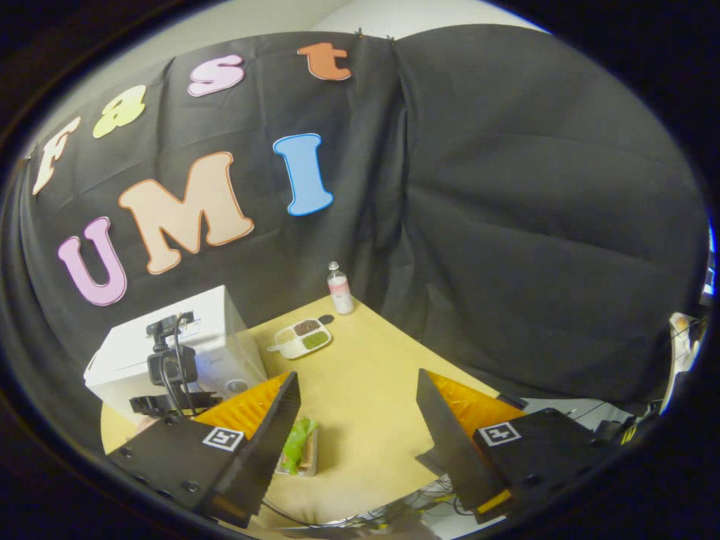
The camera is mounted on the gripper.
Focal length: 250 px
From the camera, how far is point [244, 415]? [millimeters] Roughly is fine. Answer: 84 millimeters
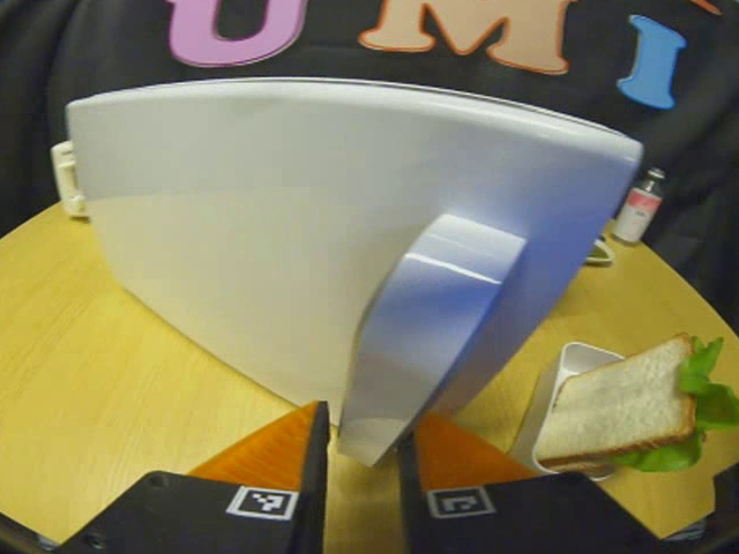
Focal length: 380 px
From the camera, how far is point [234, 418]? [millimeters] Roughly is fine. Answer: 247 millimeters
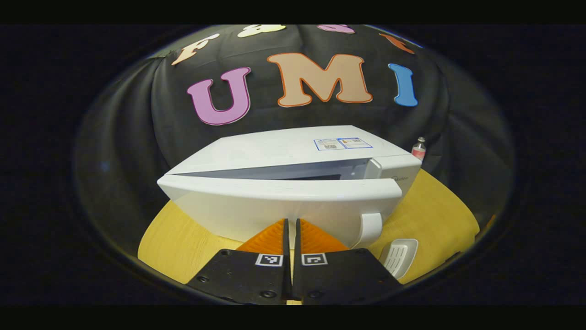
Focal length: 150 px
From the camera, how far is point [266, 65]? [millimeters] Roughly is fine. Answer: 389 millimeters
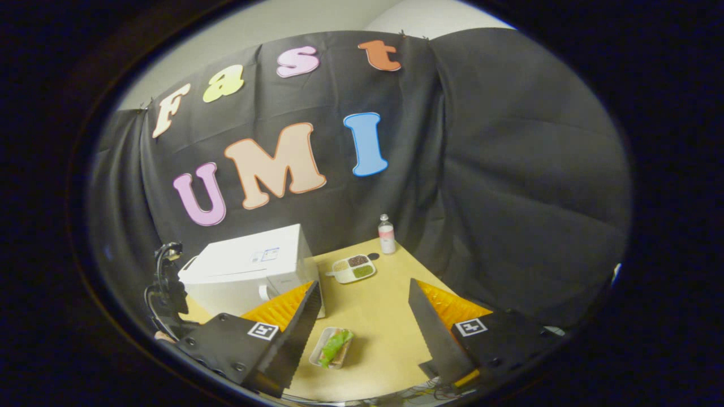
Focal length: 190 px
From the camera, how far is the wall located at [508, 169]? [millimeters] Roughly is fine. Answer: 542 millimeters
